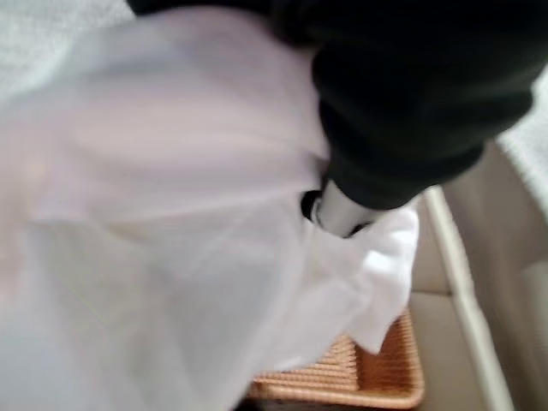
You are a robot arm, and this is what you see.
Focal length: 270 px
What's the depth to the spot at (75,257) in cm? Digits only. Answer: 12.0
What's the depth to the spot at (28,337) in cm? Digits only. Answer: 11.9
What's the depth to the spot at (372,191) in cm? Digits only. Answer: 8.3
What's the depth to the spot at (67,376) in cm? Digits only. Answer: 13.7
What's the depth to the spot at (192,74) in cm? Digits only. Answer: 7.9
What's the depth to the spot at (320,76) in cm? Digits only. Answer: 6.8
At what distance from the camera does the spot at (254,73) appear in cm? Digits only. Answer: 7.8
